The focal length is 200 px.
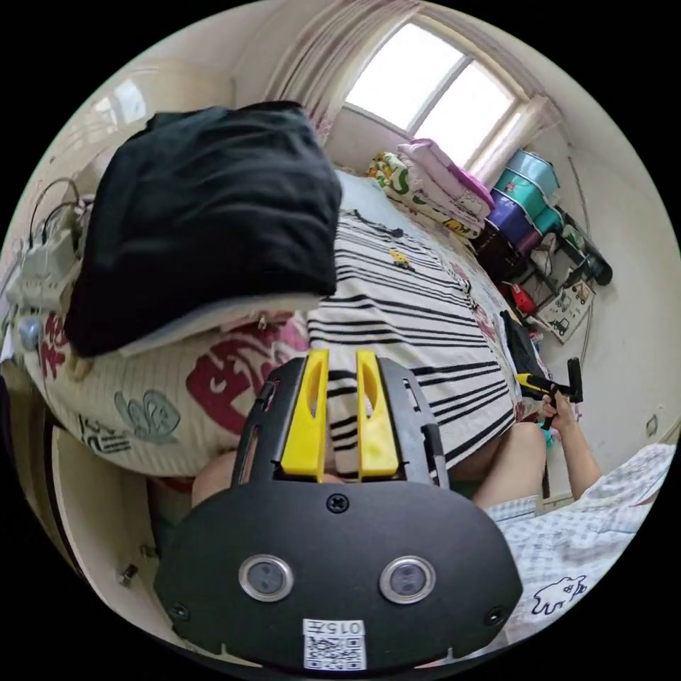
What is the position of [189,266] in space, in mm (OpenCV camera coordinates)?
(-99, -53, 101)

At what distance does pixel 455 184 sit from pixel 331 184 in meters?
1.555

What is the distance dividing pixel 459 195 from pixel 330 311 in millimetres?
1591

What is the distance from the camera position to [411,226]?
87.1 centimetres

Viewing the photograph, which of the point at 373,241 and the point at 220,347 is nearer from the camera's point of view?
the point at 220,347

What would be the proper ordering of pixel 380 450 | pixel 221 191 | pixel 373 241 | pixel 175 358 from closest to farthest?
pixel 380 450
pixel 221 191
pixel 175 358
pixel 373 241

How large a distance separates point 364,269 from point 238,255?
0.372 m

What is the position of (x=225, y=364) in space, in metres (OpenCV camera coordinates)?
(-0.139, 0.021, 0.213)

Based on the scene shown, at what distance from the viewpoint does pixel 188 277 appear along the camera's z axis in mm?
104

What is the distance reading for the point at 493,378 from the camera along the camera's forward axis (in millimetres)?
463

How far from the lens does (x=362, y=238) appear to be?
0.528 meters

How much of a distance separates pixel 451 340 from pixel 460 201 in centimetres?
143.7

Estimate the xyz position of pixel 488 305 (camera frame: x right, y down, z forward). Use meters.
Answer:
(0.752, -0.212, 0.845)

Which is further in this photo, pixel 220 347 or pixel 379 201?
pixel 379 201

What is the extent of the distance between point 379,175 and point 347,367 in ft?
5.456

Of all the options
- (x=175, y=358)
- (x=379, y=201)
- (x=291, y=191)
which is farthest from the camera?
(x=379, y=201)

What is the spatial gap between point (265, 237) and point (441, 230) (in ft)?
5.405

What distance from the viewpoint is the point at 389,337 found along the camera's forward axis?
345mm

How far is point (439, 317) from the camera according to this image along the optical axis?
47.6 cm

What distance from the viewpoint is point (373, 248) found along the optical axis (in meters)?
0.521

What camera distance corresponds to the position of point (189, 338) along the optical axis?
0.202 meters

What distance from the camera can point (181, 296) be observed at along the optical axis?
0.355 feet

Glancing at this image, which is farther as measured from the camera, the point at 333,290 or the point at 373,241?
the point at 373,241
